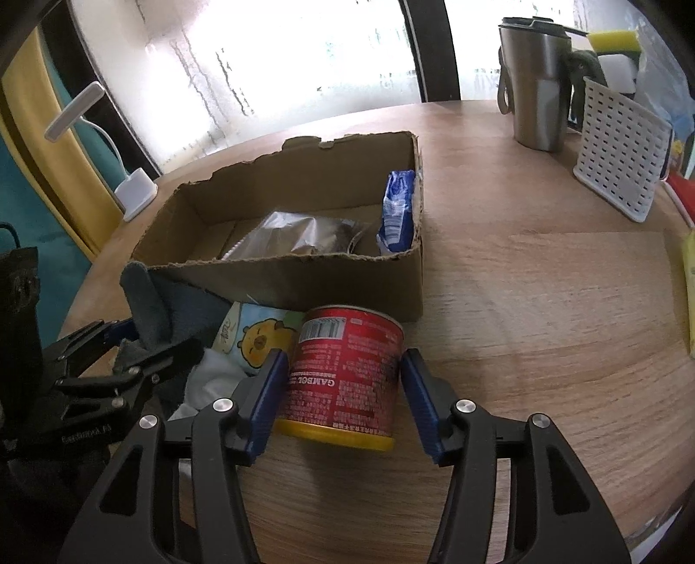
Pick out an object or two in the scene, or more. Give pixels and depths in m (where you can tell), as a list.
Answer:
- blue packet (398, 208): 0.136 m
- cartoon pack (256, 342): 0.159 m
- white perforated basket (616, 152)
- red can (352, 369): 0.104 m
- torn cardboard box (303, 277): 0.135 m
- steel tumbler (534, 87)

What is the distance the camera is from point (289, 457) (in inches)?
5.31

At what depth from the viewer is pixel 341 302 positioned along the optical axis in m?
0.152

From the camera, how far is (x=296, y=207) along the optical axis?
0.252 m

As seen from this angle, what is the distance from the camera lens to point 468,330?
0.494 feet

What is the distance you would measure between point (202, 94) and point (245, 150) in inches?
8.81

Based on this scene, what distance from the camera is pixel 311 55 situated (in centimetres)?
37.9

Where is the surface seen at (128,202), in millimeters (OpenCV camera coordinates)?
(-501, -189, 453)

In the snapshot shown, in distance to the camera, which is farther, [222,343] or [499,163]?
[499,163]

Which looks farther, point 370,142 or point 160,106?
point 160,106

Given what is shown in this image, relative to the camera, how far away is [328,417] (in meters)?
0.093

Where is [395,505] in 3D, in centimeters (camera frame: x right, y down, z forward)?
(2.8, 11.8, 10.4)

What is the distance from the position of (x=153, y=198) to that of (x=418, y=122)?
55.8 cm

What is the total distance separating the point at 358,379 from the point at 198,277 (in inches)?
4.80

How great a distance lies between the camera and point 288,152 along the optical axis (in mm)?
204

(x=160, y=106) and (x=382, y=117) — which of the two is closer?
(x=382, y=117)

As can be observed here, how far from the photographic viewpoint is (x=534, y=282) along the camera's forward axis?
152 millimetres

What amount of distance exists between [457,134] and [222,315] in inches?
13.46
